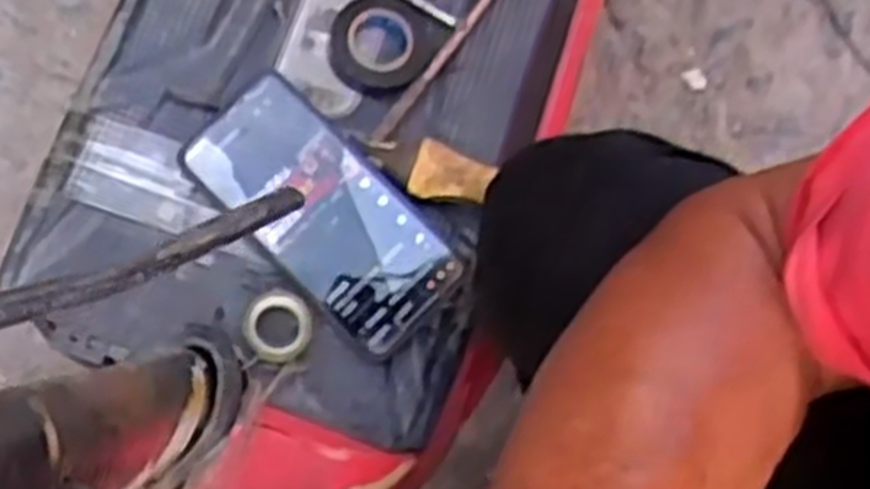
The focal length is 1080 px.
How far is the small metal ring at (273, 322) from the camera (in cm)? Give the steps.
Edge pixels: (277, 289), (277, 364)
True size across the view ≈ 4.1 cm
Apparent size = 364 − 289 = 75 px
Distance from the camera = focal length × true size ÷ apparent size = 1080 × 4.1 ÷ 75 = 59.0 cm
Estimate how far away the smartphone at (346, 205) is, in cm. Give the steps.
Edge pixels: (222, 113), (426, 312)
True size across the view ≈ 16.0 cm
Apparent size = √((426 − 222)² + (312 − 113)²) = 285 px
Distance from the camera = focal length × true size ÷ apparent size = 1080 × 16.0 ÷ 285 = 60.6 cm
